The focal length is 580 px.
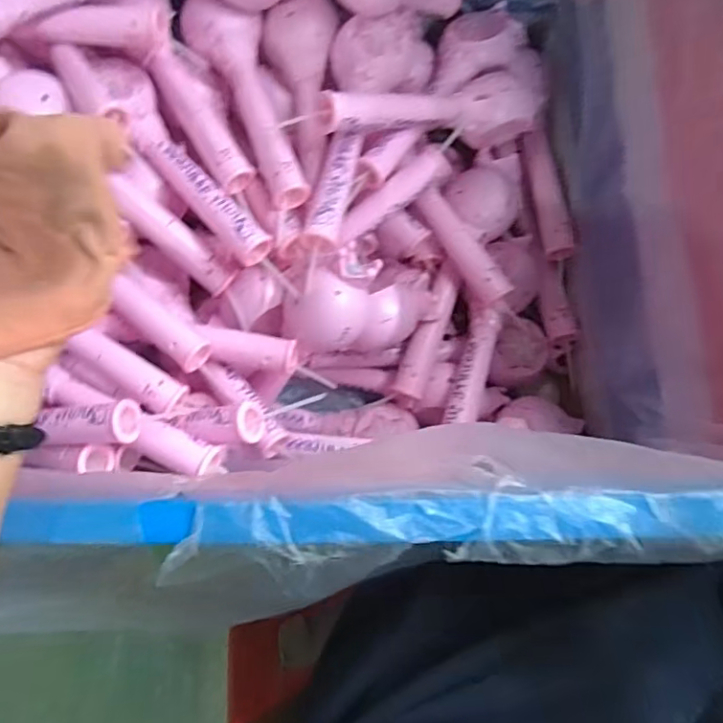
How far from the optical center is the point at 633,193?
58.3 centimetres

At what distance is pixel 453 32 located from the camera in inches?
27.05

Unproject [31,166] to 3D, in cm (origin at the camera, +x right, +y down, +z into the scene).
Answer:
(-18.3, -10.8, 29.8)

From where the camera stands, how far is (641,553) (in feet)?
1.117

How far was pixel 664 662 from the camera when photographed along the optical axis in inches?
17.36

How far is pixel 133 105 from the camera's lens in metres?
0.562

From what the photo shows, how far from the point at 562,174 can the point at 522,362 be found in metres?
0.228

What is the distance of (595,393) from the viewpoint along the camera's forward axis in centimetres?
67.8

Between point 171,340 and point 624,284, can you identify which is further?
point 624,284

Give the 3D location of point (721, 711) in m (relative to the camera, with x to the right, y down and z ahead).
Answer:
(0.252, 0.246, 0.462)

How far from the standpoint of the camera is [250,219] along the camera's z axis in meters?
0.546

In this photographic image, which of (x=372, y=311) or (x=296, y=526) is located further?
(x=372, y=311)

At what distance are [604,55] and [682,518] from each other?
1.630 ft

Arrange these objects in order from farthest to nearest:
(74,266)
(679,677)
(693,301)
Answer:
(693,301), (679,677), (74,266)

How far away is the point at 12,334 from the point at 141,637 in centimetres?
85.8

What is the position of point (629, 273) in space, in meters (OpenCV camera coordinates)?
(0.258, -0.088, 0.600)

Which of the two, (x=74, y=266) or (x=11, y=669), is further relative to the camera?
(x=11, y=669)

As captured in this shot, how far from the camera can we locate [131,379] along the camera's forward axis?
20.83 inches

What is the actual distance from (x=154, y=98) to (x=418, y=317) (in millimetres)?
369

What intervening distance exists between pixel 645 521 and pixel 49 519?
0.324 meters

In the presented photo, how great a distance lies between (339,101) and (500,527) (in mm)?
394

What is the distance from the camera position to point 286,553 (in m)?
0.317

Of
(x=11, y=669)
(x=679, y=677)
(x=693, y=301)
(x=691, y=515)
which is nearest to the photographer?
(x=691, y=515)
